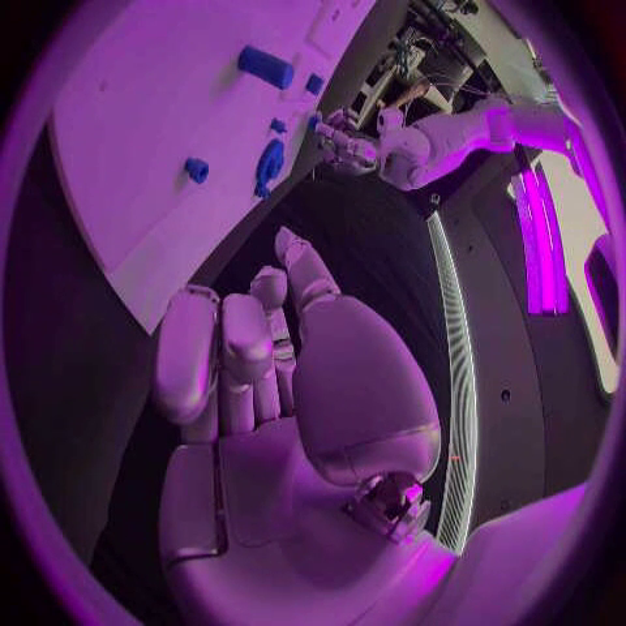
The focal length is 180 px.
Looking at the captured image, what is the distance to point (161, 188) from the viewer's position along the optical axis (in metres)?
0.09

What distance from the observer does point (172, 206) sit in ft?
0.36

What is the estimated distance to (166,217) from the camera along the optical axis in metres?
0.11

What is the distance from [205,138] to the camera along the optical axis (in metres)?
0.10

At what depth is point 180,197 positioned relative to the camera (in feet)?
0.37

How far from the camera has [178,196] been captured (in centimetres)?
10.9

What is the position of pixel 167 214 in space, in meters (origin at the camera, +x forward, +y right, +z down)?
(0.109, -0.114, -0.064)

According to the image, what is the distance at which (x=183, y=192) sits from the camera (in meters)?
0.11

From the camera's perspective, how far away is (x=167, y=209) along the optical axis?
4.15 inches

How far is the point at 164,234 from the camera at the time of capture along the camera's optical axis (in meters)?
0.12
